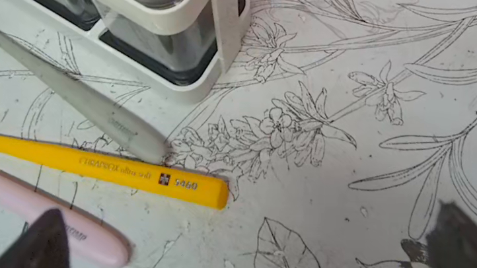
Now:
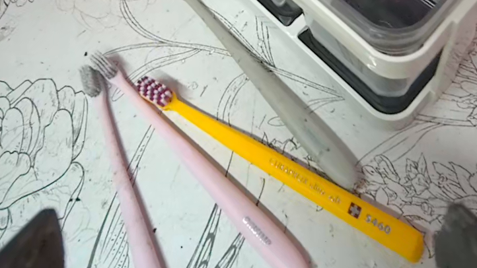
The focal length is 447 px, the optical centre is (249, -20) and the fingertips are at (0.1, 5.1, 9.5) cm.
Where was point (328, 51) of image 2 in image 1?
[128, 44]
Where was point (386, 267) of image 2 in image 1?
[198, 222]
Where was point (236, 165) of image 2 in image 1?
[45, 177]
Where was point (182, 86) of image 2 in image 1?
out of view
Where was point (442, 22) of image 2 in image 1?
out of view
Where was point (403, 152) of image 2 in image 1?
[205, 119]
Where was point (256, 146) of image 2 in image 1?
[66, 152]
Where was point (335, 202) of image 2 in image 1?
[147, 178]
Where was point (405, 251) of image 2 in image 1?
[213, 200]
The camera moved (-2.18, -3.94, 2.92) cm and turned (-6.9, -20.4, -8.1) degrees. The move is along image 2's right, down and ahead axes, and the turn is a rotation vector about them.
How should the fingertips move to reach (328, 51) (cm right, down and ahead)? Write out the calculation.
Match in image 1: (128, 44)
Lens distortion: small
Without the rotation = (128, 44) rotated by (6.9, 20.4, 8.1) degrees = (286, -18)
Parallax in y = -18 - 51 = -69 px
Pixels from centre = -18 - (-20) = 2 px
Depth = (focal length · move down - pixels from centre · move ahead) / parallax = (447 · (-3.94) - 2 · 2.92) / (-69) = (-1761.18 - 5.84) / (-69) = -1767.02 / (-69) = 25.6 cm
Right of the camera ≈ 4.5 cm
Down from the camera ≈ 3.8 cm
From the fingertips = (right, down, depth) - fingertips = (4.5, 3.8, 25.6) - (0.1, 5.1, 9.5) = (4.4, -1.3, 16.1) cm
Between the fingers? no
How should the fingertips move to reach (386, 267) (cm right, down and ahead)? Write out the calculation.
Match in image 1: (198, 222)
Lens distortion: small
Without the rotation = (198, 222) rotated by (6.9, 20.4, 8.1) degrees = (329, 160)
Parallax in y = 160 - 267 = -107 px
Pixels from centre = 160 - (-20) = 180 px
Depth = (focal length · move down - pixels from centre · move ahead) / parallax = (447 · (-3.94) - 180 · 2.92) / (-107) = (-1761.18 - 525.6) / (-107) = -2286.78 / (-107) = 21.4 cm
Right of the camera ≈ 6.6 cm
Down from the camera ≈ 12.9 cm
From the fingertips = (right, down, depth) - fingertips = (6.6, 12.9, 21.4) - (0.1, 5.1, 9.5) = (6.5, 7.8, 11.9) cm
Between the fingers? no
